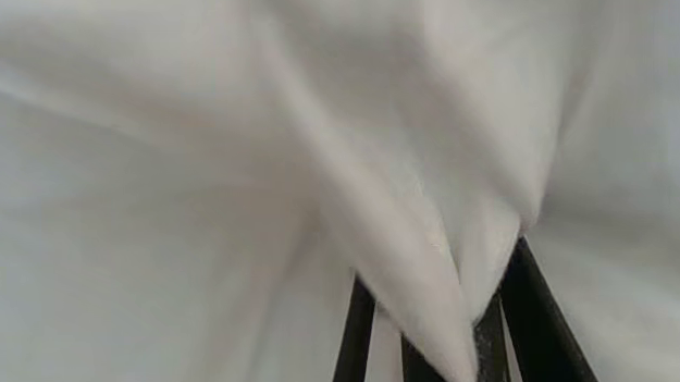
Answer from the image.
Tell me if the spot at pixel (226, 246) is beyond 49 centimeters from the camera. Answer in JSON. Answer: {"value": false}
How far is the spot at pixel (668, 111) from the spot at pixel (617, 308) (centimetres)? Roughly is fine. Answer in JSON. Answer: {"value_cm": 6}
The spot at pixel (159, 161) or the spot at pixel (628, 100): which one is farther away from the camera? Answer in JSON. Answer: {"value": "spot at pixel (159, 161)"}
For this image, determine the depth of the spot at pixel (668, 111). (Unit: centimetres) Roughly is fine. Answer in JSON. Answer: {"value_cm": 22}
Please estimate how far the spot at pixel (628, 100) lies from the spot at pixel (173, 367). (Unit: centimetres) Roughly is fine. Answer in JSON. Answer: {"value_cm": 20}
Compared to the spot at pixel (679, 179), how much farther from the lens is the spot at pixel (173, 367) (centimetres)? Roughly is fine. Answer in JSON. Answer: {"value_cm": 8}
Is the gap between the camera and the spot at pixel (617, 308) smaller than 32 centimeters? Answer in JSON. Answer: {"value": true}
